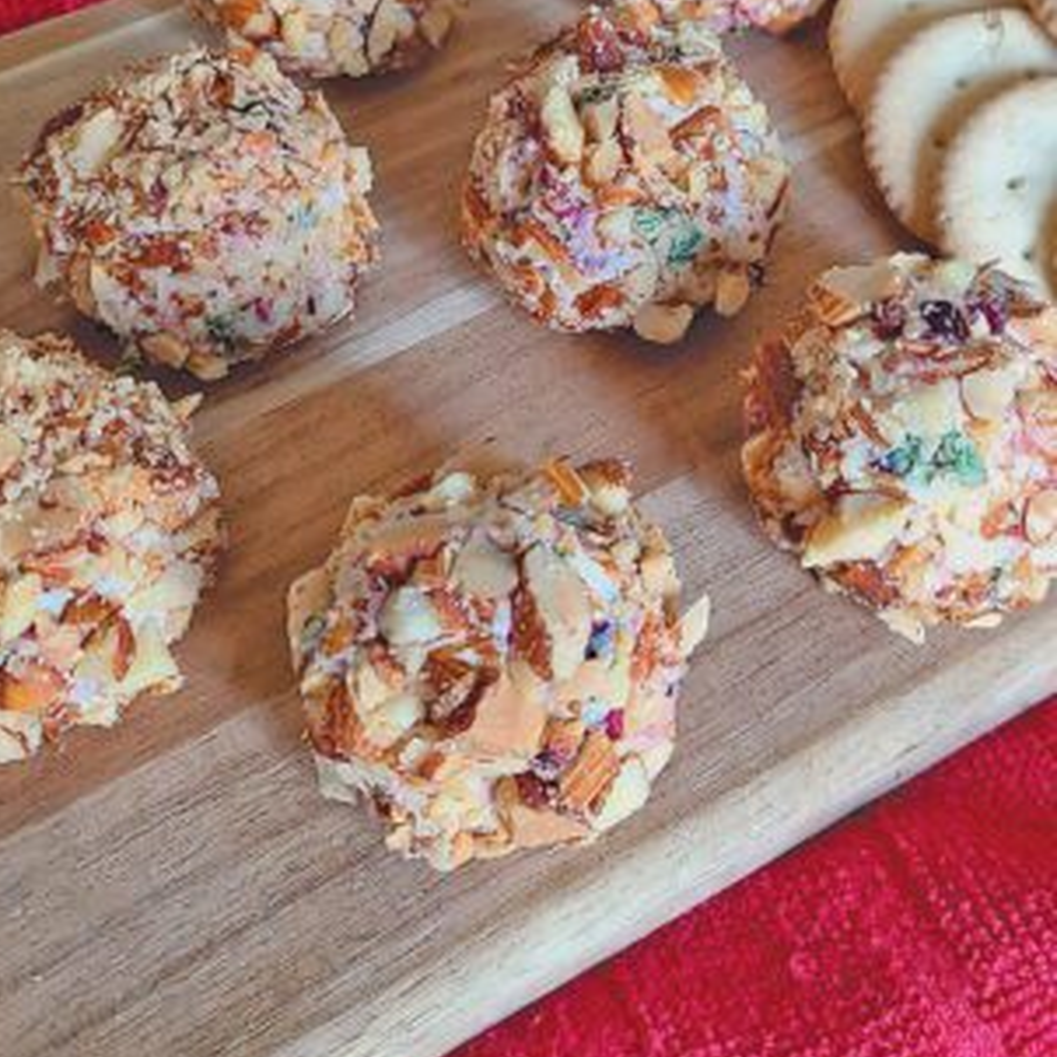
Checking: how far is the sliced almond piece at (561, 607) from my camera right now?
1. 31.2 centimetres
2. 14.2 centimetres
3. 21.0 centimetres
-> 1
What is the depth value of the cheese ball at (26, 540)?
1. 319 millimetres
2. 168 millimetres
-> 1
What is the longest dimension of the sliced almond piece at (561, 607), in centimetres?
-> 1.3 centimetres
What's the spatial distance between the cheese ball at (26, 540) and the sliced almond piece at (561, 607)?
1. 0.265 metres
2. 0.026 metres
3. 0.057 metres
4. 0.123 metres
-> 3
